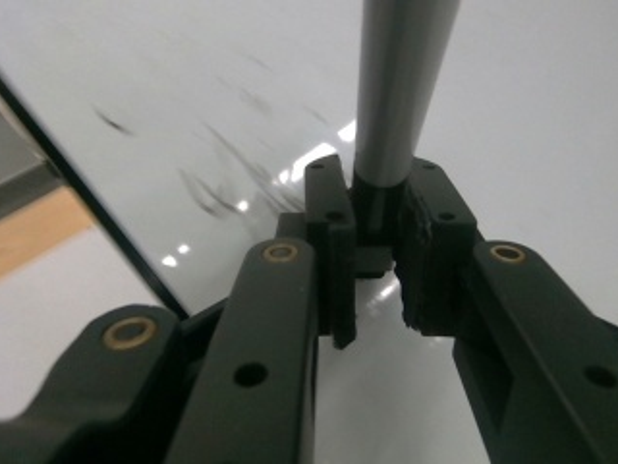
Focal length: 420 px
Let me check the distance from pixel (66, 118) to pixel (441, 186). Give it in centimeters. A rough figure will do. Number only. 9
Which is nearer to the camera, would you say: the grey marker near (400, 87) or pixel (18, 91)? grey marker near (400, 87)
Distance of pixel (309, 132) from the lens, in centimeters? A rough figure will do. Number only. 12
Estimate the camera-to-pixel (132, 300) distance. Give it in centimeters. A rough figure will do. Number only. 25
